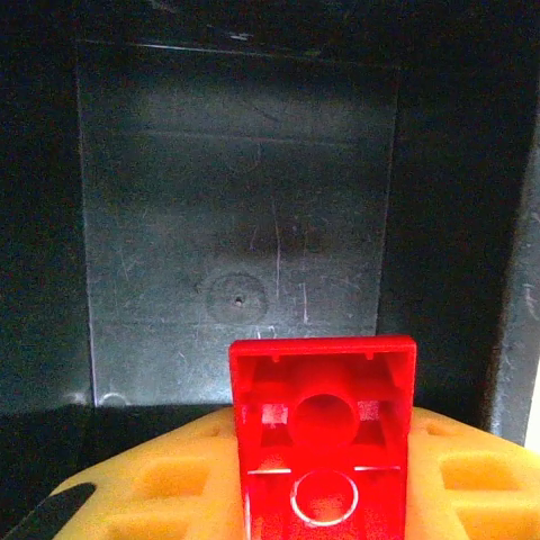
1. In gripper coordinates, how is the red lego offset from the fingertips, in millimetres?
Right: 0 millimetres, up: 18 millimetres, back: 11 millimetres.
